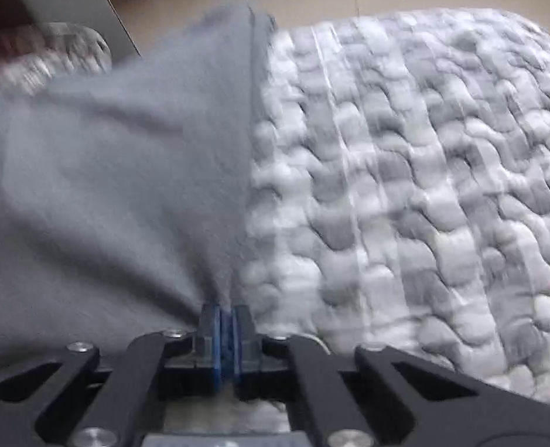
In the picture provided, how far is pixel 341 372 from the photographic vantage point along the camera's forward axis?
88mm

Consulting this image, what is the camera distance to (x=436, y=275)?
16.5 centimetres

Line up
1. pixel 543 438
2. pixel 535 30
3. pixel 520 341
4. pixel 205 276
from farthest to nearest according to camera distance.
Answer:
pixel 535 30, pixel 205 276, pixel 520 341, pixel 543 438

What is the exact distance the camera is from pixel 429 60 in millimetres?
237

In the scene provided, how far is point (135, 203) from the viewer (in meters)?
0.204

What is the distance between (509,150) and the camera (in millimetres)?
189

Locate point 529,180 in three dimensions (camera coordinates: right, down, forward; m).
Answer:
(0.118, -0.019, 0.176)

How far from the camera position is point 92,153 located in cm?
24.6

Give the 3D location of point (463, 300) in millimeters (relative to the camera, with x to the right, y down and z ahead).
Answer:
(73, 30, 155)

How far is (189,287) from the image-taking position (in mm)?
173

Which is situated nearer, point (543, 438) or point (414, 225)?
point (543, 438)

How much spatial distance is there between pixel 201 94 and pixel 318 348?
0.199m

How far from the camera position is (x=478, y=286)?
0.157 m

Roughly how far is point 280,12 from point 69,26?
80.2 centimetres

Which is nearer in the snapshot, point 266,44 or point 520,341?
point 520,341

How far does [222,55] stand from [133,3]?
5.429ft

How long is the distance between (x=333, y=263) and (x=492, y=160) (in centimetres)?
9.2
